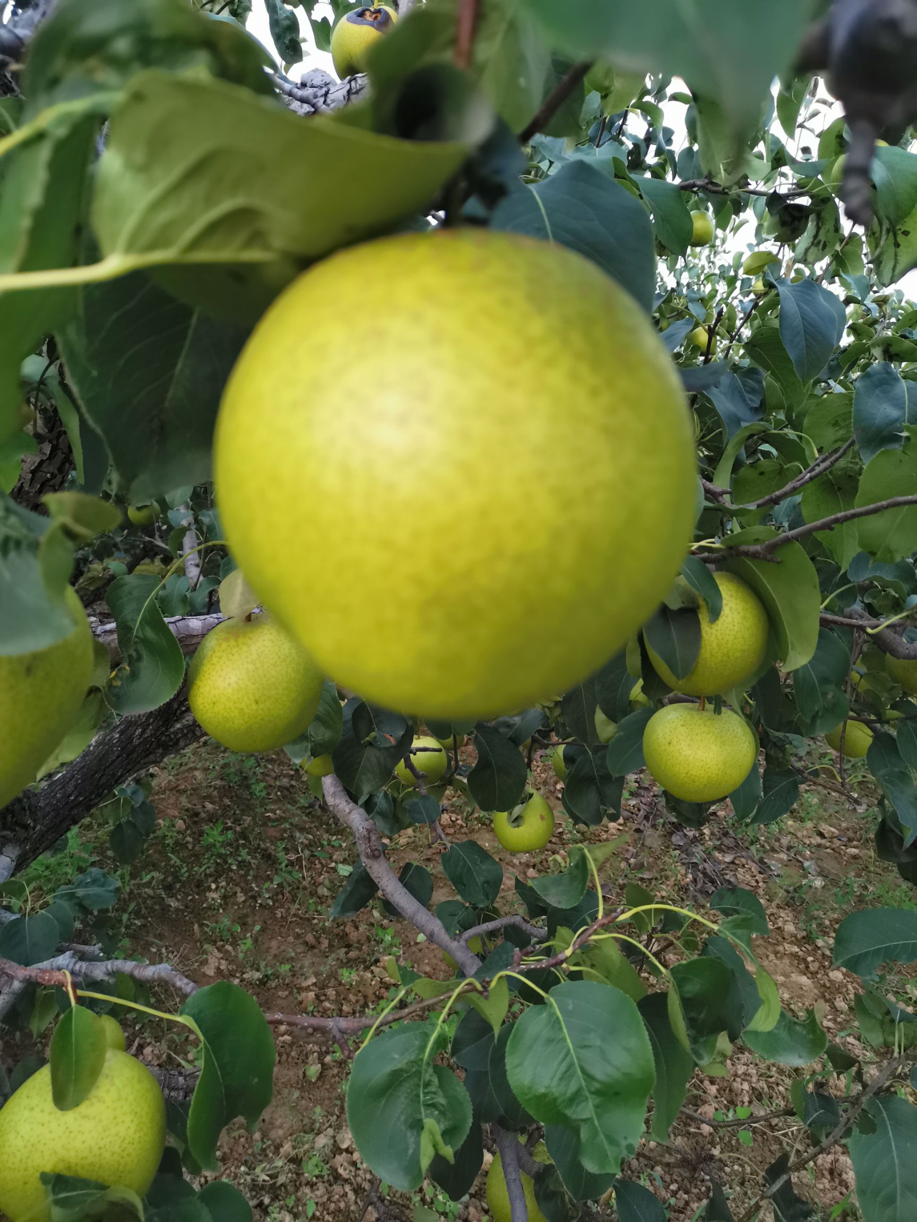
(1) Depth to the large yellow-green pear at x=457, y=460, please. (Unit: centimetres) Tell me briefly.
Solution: I'd say 16.9 cm.
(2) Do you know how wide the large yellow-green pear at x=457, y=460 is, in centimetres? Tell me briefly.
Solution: I'd estimate 9.4 cm.
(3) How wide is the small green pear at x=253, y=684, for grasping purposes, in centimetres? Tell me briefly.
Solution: It's about 6.8 cm across.
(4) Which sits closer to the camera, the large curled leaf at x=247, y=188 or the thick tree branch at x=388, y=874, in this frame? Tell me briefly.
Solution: That's the large curled leaf.
